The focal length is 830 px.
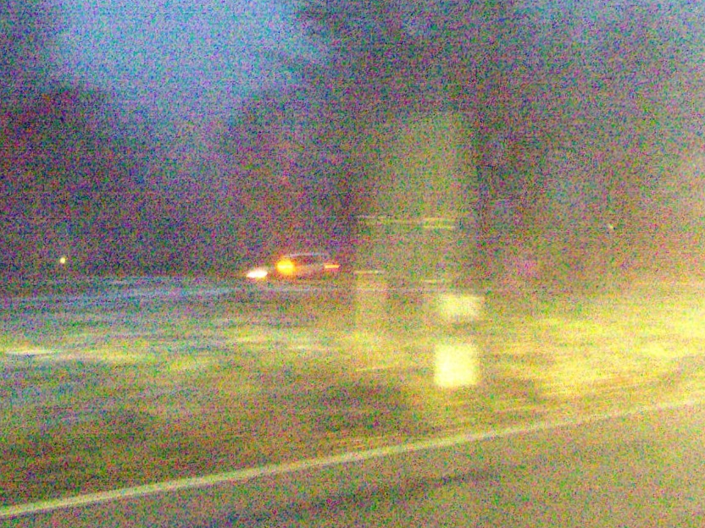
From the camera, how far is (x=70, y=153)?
114 ft

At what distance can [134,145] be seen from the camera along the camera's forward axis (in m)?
36.3

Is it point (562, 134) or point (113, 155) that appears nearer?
point (562, 134)

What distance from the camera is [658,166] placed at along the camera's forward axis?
28.8 metres

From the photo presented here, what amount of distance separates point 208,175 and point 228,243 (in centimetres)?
226

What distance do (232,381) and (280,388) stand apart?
442 mm

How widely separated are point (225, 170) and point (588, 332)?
1543 cm

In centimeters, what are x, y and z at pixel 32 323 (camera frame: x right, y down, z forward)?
(-476, 87, 1184)

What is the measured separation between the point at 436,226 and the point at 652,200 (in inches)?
842

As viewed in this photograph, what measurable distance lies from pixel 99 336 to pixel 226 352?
1990 mm

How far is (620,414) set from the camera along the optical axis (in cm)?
791

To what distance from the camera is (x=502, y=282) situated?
2162 cm

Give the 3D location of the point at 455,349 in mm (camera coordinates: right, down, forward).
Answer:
(874, 739, 7844)

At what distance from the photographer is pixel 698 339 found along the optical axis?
13056 millimetres

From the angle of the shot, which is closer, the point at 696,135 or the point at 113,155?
the point at 696,135

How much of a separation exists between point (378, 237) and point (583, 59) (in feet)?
40.7

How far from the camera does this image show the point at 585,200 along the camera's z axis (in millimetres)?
33049

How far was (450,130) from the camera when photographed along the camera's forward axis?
8971mm

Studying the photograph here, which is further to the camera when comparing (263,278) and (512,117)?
(263,278)

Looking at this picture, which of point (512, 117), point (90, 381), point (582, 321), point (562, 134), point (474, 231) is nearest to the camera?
point (90, 381)

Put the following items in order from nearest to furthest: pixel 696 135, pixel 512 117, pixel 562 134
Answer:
pixel 512 117 → pixel 562 134 → pixel 696 135

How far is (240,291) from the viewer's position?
745 inches

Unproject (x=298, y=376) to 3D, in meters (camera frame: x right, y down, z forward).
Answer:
(-0.54, 1.05, 8.14)
